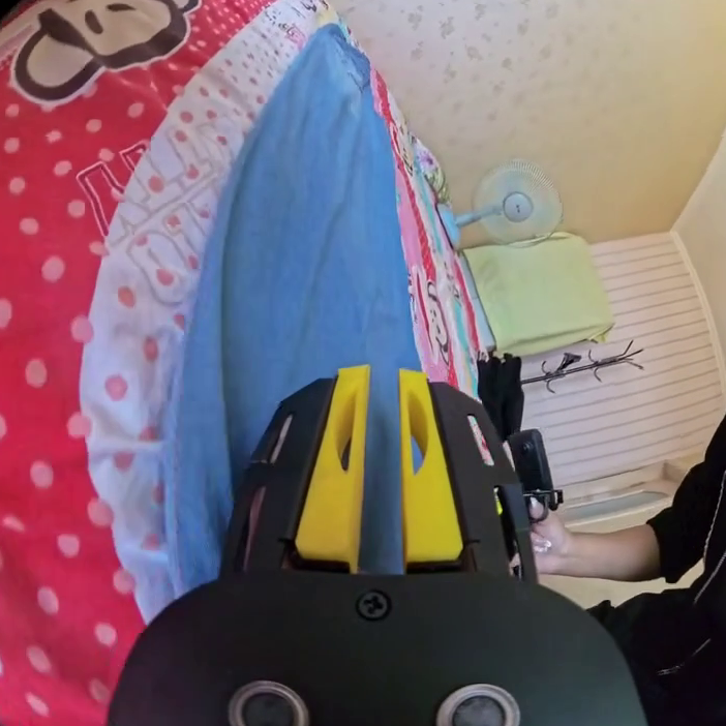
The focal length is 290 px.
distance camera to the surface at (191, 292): 0.11 meters
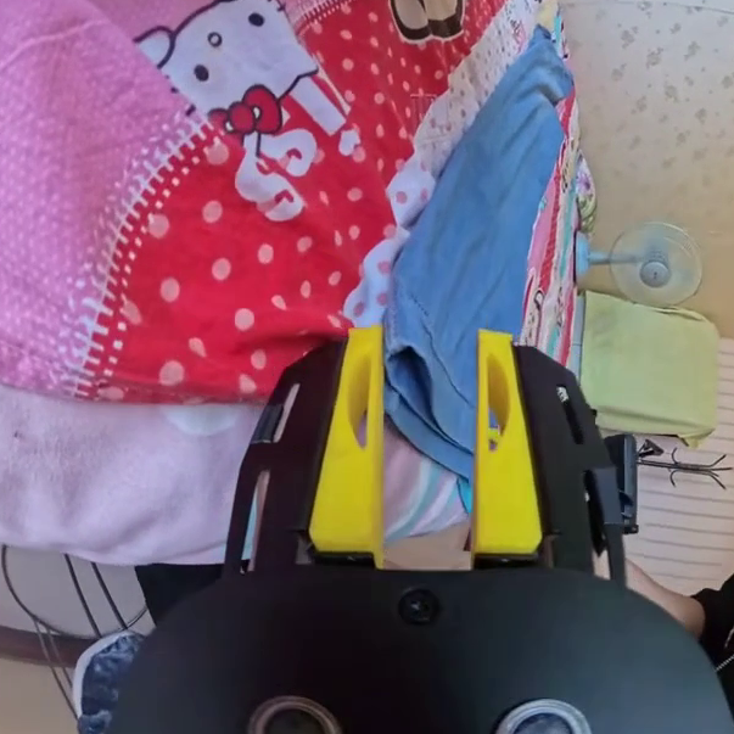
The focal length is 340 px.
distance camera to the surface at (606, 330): 1.87 meters
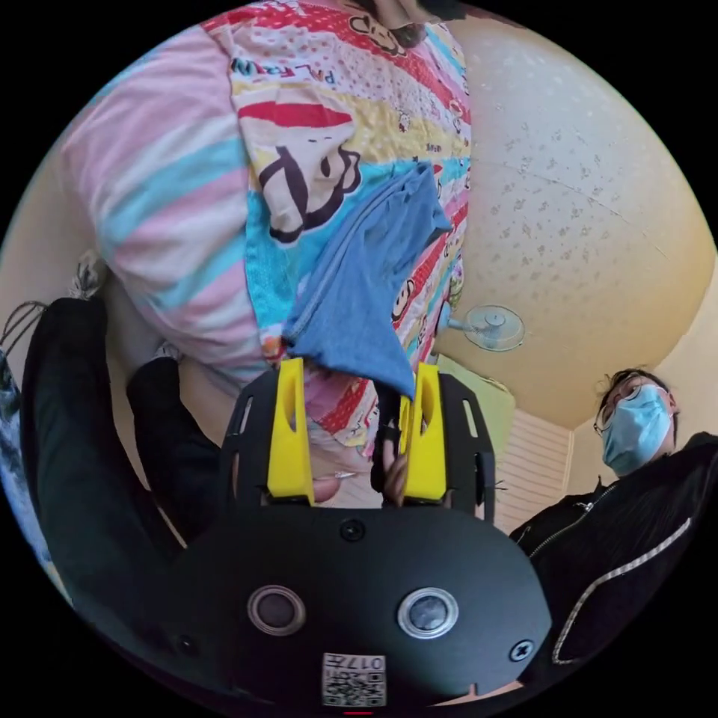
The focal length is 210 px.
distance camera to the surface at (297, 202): 0.14 meters
